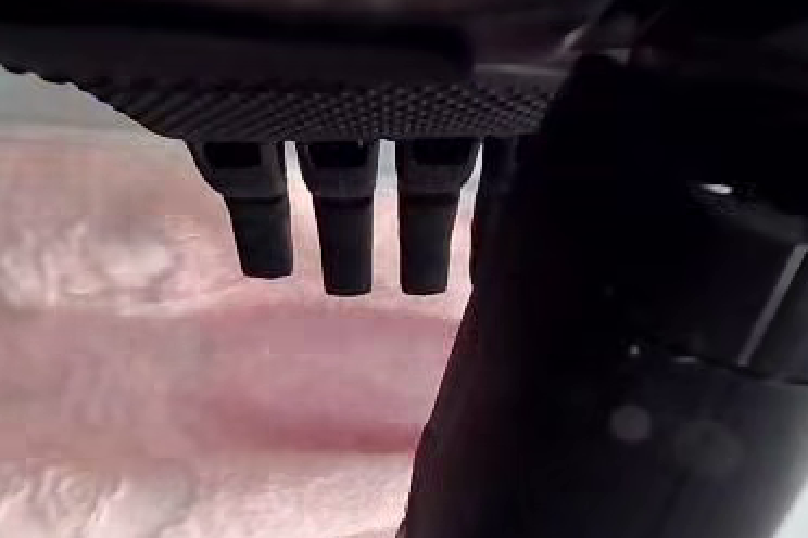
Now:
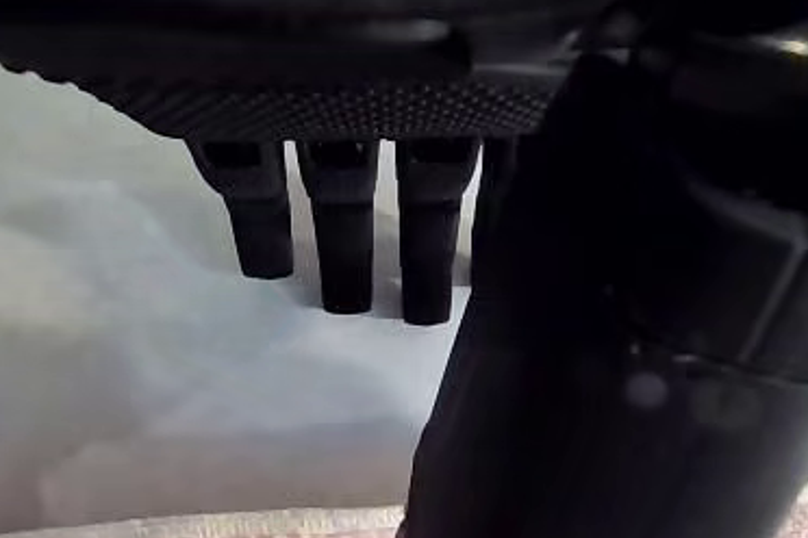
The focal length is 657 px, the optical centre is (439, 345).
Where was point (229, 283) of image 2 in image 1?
hidden
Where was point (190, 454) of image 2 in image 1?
hidden
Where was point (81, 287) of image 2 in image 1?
hidden
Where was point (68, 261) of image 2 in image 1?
hidden
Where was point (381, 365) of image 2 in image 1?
hidden
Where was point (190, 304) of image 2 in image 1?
hidden
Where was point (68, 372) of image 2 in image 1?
hidden
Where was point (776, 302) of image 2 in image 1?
on the gripper
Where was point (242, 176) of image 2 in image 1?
on the gripper
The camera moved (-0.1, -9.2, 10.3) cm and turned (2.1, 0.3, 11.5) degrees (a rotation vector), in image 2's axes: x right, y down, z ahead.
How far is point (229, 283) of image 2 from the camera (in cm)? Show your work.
Match in image 1: hidden, so can't triangulate
Estimated depth ≈ 20.3 cm
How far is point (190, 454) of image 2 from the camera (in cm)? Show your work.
Match in image 1: hidden, so can't triangulate
Estimated depth ≈ 20.0 cm
